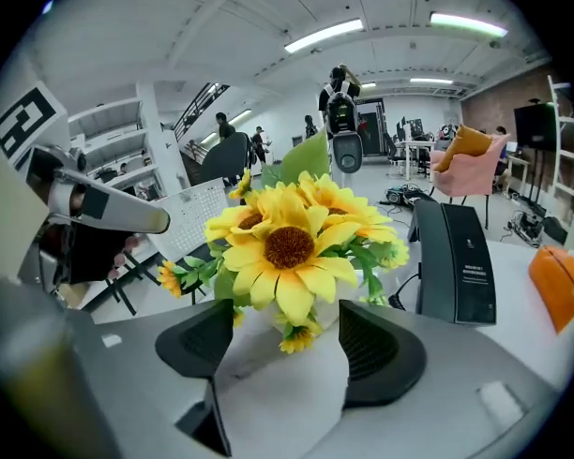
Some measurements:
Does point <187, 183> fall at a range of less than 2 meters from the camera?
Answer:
no
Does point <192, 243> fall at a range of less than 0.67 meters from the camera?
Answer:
yes
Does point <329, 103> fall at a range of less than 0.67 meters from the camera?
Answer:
no
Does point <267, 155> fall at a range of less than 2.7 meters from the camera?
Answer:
no
